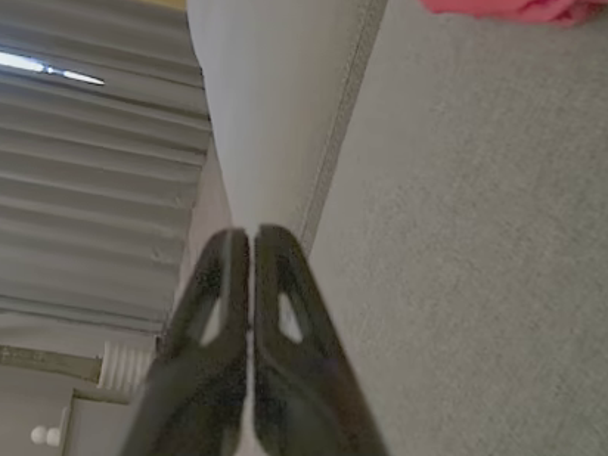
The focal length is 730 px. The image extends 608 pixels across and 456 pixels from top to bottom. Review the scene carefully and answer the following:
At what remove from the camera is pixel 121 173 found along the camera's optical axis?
12.748 feet

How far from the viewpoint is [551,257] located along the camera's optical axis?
0.209 metres

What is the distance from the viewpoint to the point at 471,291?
0.243 meters

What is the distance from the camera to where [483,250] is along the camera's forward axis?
240 mm

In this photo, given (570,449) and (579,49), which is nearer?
(570,449)

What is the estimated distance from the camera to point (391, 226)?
1.028 feet

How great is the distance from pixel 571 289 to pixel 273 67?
54.7 cm

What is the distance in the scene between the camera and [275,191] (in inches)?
26.81

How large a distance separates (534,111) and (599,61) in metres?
0.029

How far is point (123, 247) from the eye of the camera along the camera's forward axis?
4.069m

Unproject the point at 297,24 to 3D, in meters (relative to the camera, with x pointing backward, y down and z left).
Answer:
(-0.661, -0.188, 0.006)

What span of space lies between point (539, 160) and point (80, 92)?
371.5 centimetres

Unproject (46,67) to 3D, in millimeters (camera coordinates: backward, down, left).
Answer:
(-3572, -820, 1310)

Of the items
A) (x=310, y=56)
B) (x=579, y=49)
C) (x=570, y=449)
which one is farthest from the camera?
(x=310, y=56)

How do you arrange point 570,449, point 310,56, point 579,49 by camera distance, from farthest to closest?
point 310,56, point 579,49, point 570,449

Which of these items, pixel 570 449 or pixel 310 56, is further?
pixel 310 56

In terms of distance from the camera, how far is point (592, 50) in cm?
20.8

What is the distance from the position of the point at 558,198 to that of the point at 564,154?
0.042ft

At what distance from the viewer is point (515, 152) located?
0.768ft

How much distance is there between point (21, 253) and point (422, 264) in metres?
4.048

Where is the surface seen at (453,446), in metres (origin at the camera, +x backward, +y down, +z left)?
(-0.237, 0.069, -0.047)

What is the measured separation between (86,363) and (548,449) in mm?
3593
